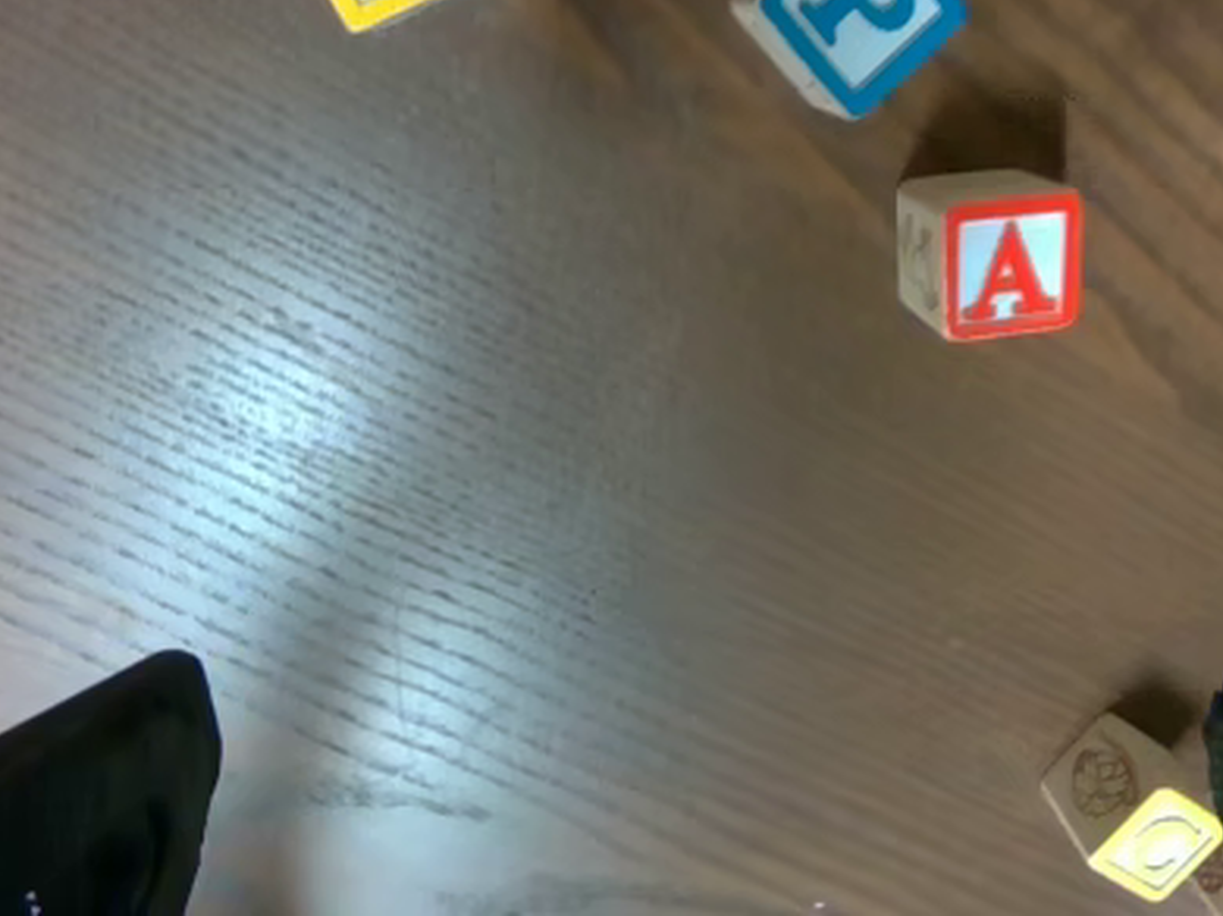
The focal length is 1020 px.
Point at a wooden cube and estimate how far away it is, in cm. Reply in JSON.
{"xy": [992, 221], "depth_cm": 20.4}
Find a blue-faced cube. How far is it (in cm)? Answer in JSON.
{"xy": [845, 7], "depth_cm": 18.7}
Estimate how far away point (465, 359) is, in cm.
22.8
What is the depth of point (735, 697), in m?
0.268
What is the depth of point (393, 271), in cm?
22.0
